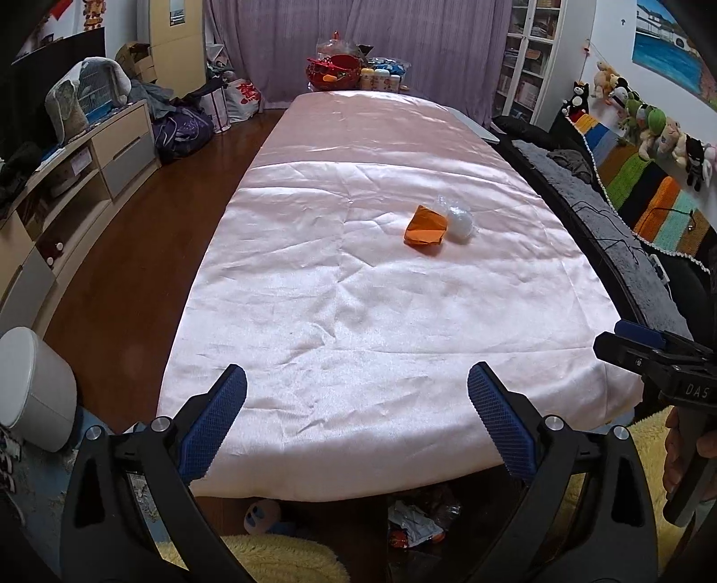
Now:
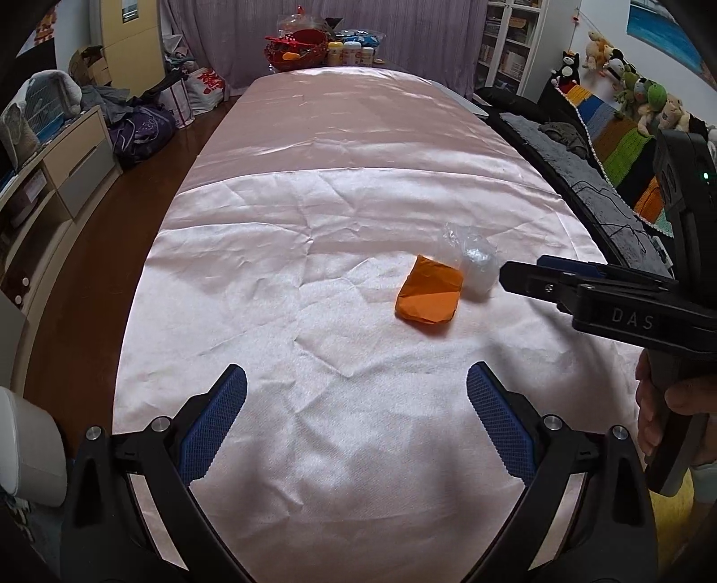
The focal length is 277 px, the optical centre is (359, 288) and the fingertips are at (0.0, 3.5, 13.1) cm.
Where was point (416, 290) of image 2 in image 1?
[417, 226]
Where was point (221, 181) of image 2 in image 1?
[285, 163]
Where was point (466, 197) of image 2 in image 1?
[459, 188]
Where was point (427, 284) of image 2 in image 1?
[424, 223]
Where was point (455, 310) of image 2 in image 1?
[441, 240]
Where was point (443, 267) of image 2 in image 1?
[435, 214]
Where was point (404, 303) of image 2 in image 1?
[409, 233]
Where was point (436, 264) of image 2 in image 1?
[430, 211]
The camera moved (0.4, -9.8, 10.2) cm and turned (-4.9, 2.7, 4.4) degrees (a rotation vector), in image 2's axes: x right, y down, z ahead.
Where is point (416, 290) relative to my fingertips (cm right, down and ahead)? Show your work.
Same point in image 1: (417, 226)
Lens distortion: small
Without the rotation = (417, 226) rotated by (4.9, -2.7, -4.4) degrees = (399, 197)
Parallax in y = 197 - 290 = -93 px
Pixels from centre = 197 - 288 = -91 px
Depth = (focal length × move down - pixels from centre × move ahead) / parallax = (277 × (-9.8) - (-91) × 10.2) / (-93) = (-2714.6 - (-928.2)) / (-93) = -1786.4 / (-93) = 19.2 cm
Right of the camera = (x - centre x) × depth / focal length = (416 - 359) × 19.2 / 277 = 4.0 cm
Down from the camera = (y - centre y) × depth / focal length = (290 - 288) × 19.2 / 277 = 0.1 cm
From the fingertips = (right, down, depth) - fingertips = (4.0, 0.1, 19.2) - (0.0, 3.5, 13.1) = (4.0, -3.4, 6.1) cm
Is that point where the fingertips would close? no
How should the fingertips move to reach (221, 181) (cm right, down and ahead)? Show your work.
Same point in image 1: (285, 163)
Lens distortion: large, but it mostly cancels out here
Without the rotation = (285, 163) rotated by (4.9, -2.7, -4.4) degrees = (256, 138)
Parallax in y = 138 - 181 = -43 px
Pixels from centre = 138 - 288 = -150 px
Depth = (focal length × move down - pixels from centre × move ahead) / parallax = (277 × (-9.8) - (-150) × 10.2) / (-43) = (-2714.6 - (-1530)) / (-43) = -1184.6 / (-43) = 27.5 cm
Right of the camera ≈ -16.0 cm
Down from the camera ≈ -12.4 cm
From the fingertips = (right, down, depth) - fingertips = (-16.0, -12.4, 27.5) - (0.0, 3.5, 13.1) = (-16.0, -15.9, 14.4) cm
Is that point where the fingertips would close? no
